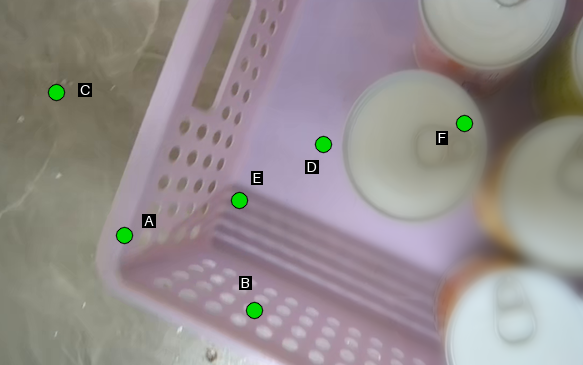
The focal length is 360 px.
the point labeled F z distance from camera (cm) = 18
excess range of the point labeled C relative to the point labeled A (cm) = 11
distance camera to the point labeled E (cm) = 27
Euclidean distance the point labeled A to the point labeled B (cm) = 8
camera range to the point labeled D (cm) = 26
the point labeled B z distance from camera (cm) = 22
